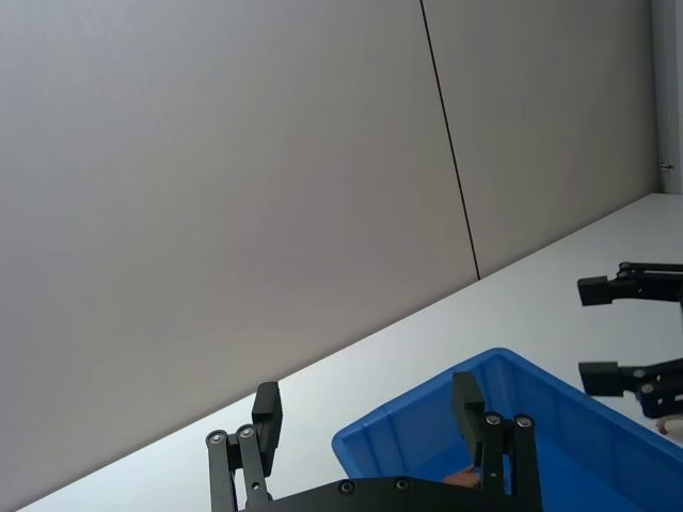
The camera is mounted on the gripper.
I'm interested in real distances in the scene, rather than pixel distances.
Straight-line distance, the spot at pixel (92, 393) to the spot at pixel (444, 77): 61.4 centimetres.
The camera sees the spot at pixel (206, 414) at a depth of 54.9 centimetres.
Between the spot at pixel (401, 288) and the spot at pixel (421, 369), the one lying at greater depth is the spot at pixel (401, 288).
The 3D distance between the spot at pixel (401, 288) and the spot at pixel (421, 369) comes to 15.9 centimetres.
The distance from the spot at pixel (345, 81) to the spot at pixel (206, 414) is 47.1 centimetres.
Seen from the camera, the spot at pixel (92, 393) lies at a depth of 49.1 centimetres.
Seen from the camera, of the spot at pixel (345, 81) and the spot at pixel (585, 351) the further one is the spot at pixel (345, 81).
